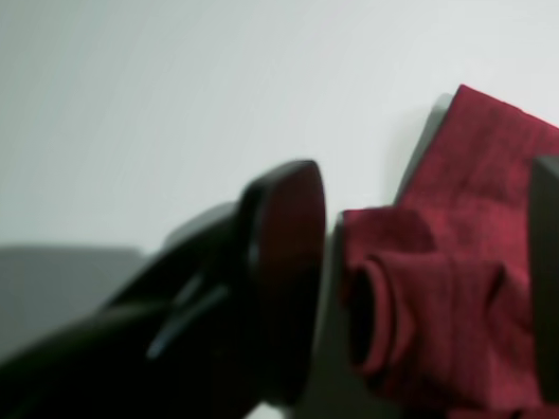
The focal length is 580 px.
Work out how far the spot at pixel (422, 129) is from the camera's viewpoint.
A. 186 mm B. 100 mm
A.
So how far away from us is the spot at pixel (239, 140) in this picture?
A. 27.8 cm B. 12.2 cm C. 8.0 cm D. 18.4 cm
D.
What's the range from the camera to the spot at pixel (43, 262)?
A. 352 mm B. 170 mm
B.
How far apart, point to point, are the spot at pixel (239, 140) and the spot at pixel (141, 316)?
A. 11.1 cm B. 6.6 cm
A.
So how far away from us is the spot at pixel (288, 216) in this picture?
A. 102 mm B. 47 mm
A.
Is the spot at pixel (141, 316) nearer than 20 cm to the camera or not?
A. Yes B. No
A.
